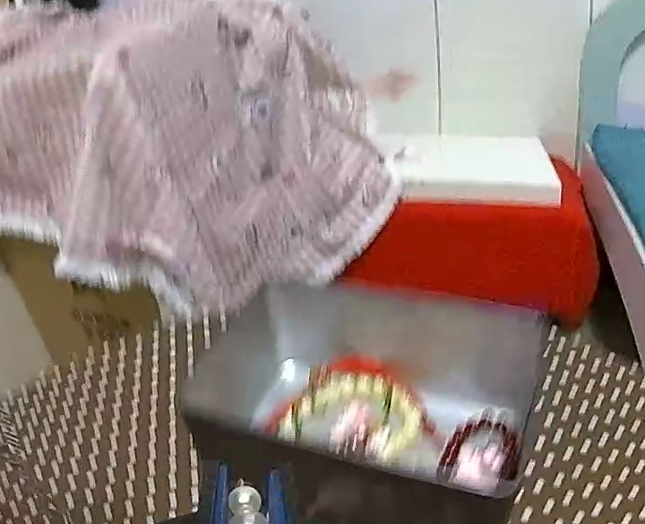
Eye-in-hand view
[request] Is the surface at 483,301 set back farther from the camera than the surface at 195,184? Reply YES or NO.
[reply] YES
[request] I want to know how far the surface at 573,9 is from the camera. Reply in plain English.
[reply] The distance from the camera to the surface at 573,9 is 118cm.
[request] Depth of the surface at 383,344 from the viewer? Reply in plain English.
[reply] Along the camera's viewing axis, the surface at 383,344 is 28cm out.
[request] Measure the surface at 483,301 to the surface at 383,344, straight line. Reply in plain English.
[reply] The segment joining the surface at 483,301 and the surface at 383,344 has a length of 106cm.
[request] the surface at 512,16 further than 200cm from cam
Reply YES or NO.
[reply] NO
